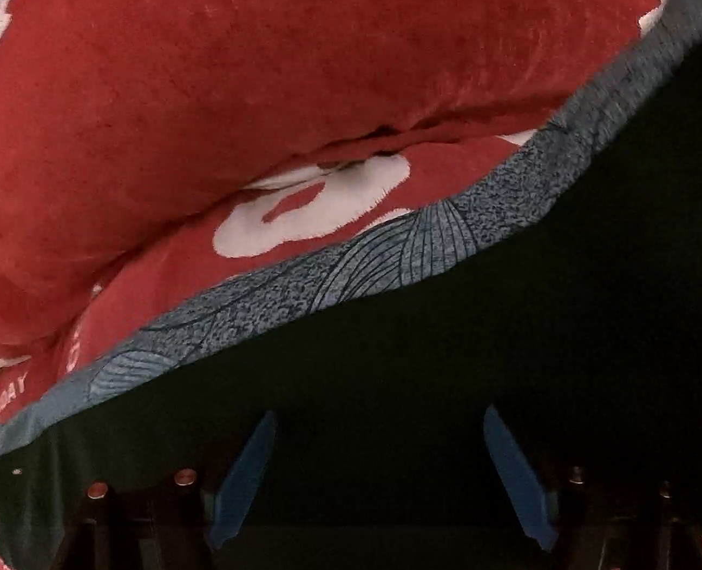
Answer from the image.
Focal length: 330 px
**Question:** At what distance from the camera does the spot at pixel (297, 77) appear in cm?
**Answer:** 13.9 cm.

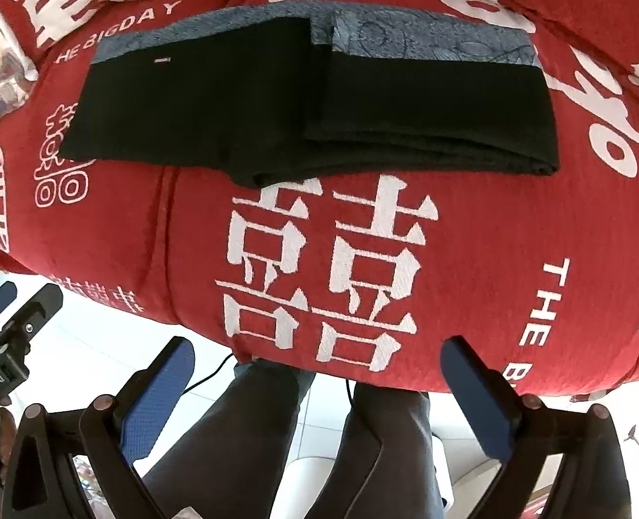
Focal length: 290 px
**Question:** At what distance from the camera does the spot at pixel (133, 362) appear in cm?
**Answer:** 99.8 cm.

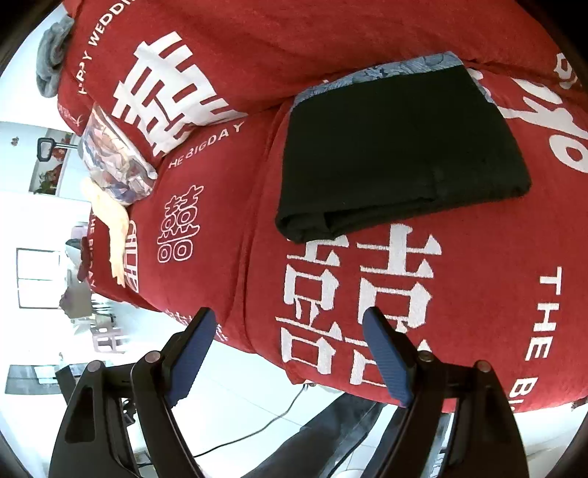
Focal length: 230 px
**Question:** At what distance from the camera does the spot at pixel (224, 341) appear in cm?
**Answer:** 44.1 cm.

